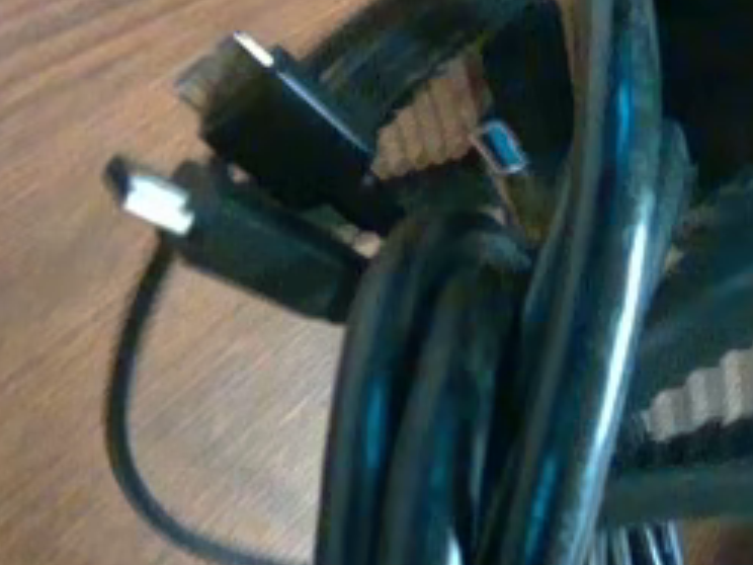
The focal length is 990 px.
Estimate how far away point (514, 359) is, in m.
0.07
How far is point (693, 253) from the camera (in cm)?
11.5
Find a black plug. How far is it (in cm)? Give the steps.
Location: (241, 238)
Opposite edges: (212, 271), (251, 189)
Apparent size = sqrt((251 - 212)^2 + (271 - 189)^2) = 91 px
Actual size ≈ 1.3 cm
Depth = focal length * actual size / apparent size = 990 * 1.3 / 91 = 14.1 cm
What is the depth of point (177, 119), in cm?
35.1
